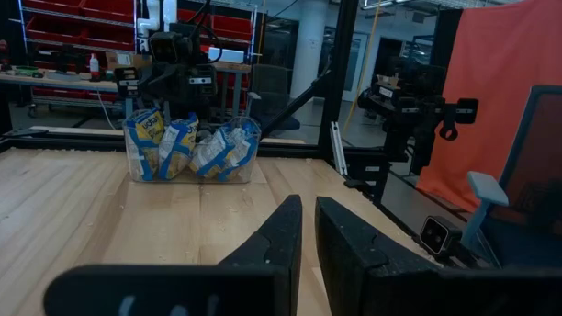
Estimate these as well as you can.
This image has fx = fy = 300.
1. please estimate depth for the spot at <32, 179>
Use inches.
20.3 inches.
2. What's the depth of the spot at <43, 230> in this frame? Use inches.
15.4 inches.
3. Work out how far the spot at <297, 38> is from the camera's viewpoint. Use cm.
470.5 centimetres.
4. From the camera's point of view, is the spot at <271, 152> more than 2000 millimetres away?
No.
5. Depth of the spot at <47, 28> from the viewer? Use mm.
3570 millimetres.
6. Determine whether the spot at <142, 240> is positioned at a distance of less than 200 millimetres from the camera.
No.
